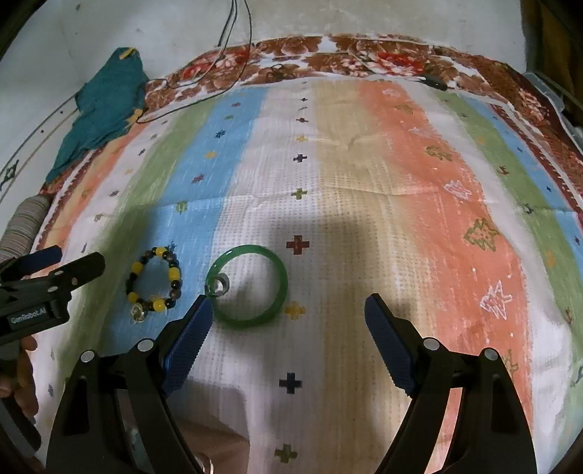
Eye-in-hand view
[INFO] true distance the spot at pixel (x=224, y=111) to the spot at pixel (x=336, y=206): 346 mm
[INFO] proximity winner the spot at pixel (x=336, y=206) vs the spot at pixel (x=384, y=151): the spot at pixel (x=336, y=206)
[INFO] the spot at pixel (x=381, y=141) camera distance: 275 mm
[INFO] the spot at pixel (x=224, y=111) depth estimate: 406 mm
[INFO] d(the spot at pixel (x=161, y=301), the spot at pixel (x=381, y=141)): 322 mm
